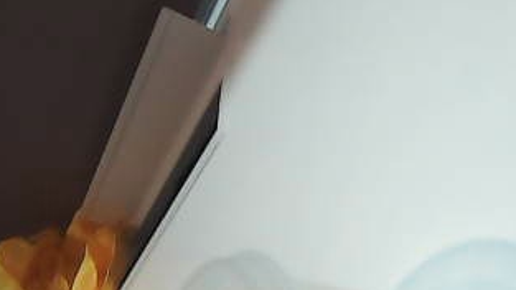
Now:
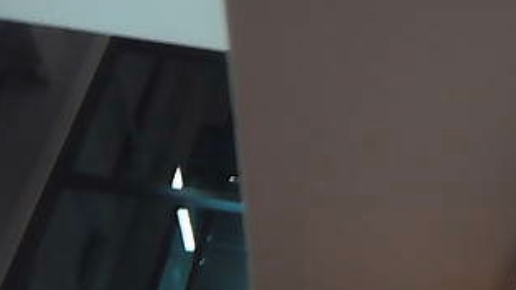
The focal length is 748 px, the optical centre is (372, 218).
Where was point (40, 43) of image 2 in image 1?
out of view
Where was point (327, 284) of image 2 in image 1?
out of view
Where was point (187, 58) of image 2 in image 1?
out of view
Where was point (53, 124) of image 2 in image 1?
out of view
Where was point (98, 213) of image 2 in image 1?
out of view
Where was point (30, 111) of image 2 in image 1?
out of view
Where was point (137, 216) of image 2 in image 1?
out of view
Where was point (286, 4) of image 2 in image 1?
out of view
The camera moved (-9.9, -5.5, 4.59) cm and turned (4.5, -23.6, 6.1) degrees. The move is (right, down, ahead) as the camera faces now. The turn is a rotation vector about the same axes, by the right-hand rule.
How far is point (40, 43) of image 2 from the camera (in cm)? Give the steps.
Match in image 1: out of view, so can't triangulate
Estimated depth ≈ 403.8 cm
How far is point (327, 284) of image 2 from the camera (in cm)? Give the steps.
Match in image 1: out of view, so can't triangulate
Estimated depth ≈ 85.6 cm
